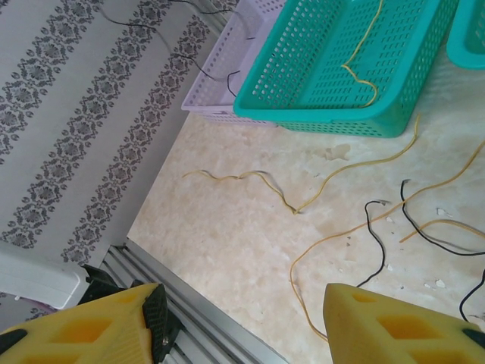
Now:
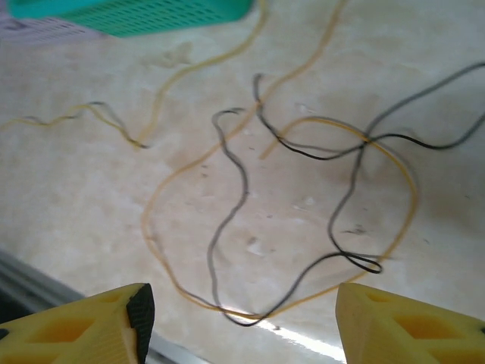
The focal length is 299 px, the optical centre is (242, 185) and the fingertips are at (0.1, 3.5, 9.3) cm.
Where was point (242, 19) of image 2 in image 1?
[395, 137]
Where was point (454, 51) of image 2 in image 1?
out of view
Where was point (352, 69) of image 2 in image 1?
out of view
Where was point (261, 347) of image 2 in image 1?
out of view
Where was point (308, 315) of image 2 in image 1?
out of view
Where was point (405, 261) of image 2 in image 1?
out of view
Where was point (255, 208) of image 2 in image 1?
[389, 278]
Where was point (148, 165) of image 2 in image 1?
[299, 226]
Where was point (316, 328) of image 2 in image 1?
out of view
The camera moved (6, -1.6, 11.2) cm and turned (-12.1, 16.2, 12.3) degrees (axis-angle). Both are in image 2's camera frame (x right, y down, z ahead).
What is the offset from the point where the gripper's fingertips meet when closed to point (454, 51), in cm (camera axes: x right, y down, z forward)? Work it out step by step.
In image 1: out of view, so can't triangulate
Depth by eye ≈ 18.5 cm
Right of the camera ≈ 13.3 cm
Down from the camera ≈ -8.4 cm
Offset = (right, down, depth) - fingertips = (13.3, -8.4, 18.5) - (0.1, 3.5, 9.3) = (13.2, -11.9, 9.2) cm
Between the fingers? no
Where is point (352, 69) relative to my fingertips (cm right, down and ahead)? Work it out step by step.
In image 1: out of view, so can't triangulate
Depth by eye ≈ 21.7 cm
Right of the camera = (x - centre x) × depth / focal length = (352 - 242) × 21.7 / 299 = 8.0 cm
Down from the camera = (y - centre y) × depth / focal length = (69 - 185) × 21.7 / 299 = -8.4 cm
Offset = (right, down, depth) - fingertips = (8.0, -8.4, 21.7) - (0.1, 3.5, 9.3) = (7.9, -11.9, 12.4) cm
Between the fingers? no
